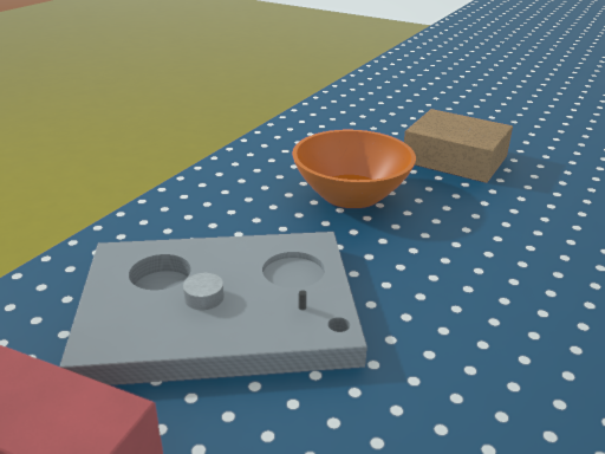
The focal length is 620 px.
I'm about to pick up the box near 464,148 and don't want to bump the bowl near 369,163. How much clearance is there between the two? 32 mm
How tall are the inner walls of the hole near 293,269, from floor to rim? 5 mm
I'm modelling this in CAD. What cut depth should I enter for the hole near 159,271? 14 mm
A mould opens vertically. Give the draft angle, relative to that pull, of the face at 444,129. 90 degrees
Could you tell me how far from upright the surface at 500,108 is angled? 90 degrees
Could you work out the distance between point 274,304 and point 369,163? 217 mm
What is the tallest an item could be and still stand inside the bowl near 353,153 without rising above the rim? 33 mm
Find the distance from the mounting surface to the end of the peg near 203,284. 10 mm
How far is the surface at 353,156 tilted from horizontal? 54 degrees
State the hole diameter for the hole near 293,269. 42 mm
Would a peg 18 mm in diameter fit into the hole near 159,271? yes
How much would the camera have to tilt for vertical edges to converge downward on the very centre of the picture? 58 degrees
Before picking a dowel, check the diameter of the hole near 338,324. 13 mm
